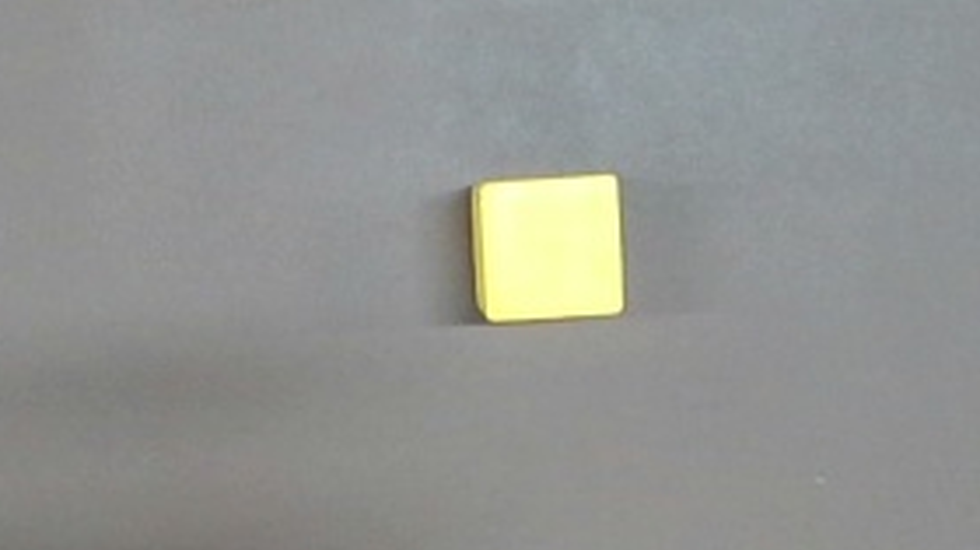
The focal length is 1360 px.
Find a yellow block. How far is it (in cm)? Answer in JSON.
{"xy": [551, 232], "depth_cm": 48.1}
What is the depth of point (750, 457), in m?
0.531
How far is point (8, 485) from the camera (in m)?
0.536
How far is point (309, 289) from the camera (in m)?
0.524
